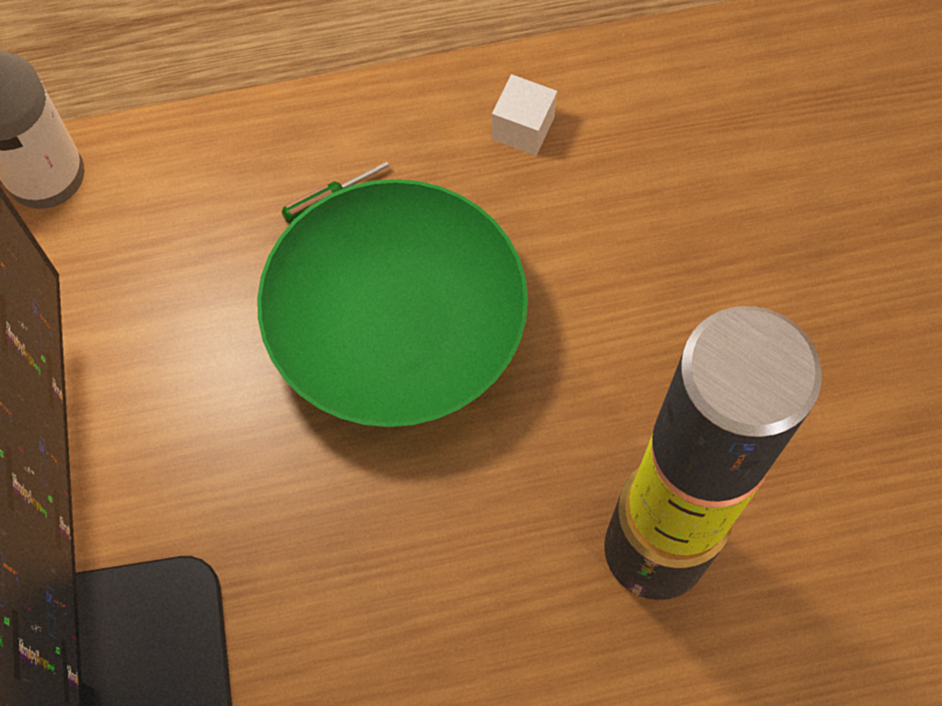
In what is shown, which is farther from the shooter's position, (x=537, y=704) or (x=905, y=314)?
(x=905, y=314)

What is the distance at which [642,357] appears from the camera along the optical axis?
3.337 feet

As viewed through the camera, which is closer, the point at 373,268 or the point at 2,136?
the point at 2,136

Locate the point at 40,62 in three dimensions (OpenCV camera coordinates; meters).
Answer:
(-0.686, -0.463, 2.150)

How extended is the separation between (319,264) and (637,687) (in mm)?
388

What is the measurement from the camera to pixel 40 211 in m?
1.06

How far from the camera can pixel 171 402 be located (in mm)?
1004

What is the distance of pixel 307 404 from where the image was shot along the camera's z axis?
3.293 feet

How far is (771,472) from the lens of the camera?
984 millimetres

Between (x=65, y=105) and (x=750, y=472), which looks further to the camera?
(x=65, y=105)

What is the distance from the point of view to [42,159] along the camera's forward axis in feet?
3.30

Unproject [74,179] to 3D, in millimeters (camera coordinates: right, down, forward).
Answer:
(-310, -136, 1059)

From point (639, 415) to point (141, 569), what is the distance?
0.38m

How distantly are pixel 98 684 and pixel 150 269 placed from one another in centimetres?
31.6

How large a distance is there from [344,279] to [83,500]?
25.2 cm

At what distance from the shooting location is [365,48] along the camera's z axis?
2.16 meters

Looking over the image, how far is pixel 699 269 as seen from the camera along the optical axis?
1044 millimetres
